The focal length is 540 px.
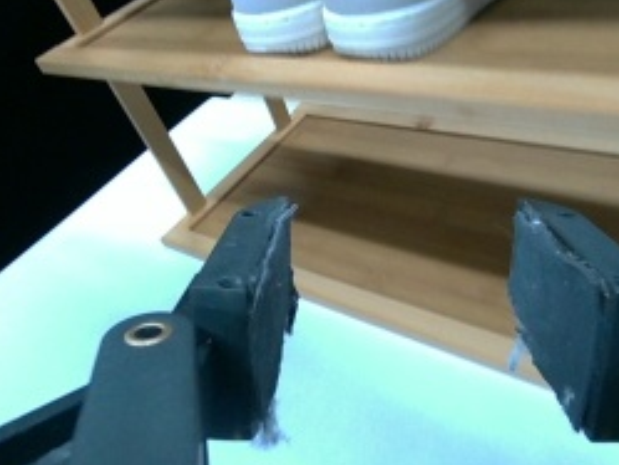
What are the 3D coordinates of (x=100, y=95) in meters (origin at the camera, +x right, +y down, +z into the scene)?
(-0.376, -0.249, 1.001)

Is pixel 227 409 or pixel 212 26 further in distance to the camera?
pixel 212 26

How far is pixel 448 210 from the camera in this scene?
0.418m

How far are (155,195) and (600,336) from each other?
1.795 ft

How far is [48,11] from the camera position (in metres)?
0.972

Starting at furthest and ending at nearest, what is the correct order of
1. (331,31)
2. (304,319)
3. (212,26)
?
(304,319), (212,26), (331,31)

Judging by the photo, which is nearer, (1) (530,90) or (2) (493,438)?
(1) (530,90)

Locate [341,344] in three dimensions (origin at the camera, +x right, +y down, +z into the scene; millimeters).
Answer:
(23, 75, 368)

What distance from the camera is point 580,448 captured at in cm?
27.2

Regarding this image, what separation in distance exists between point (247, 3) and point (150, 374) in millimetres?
228

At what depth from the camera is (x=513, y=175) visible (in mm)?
423

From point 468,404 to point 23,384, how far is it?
1.105 ft

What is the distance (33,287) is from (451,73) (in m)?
0.460

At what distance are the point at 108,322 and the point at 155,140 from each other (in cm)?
15.5

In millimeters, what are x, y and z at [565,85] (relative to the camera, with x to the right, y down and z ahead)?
(90, -52, 180)

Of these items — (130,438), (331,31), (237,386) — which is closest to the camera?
(130,438)

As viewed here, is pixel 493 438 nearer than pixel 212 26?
Yes

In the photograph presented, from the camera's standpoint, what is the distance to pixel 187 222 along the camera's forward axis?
50.9 centimetres

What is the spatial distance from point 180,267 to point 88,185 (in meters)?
0.618

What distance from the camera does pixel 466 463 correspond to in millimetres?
287

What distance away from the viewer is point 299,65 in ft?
0.830

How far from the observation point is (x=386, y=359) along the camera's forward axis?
34.9cm

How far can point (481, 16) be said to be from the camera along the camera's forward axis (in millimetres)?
243
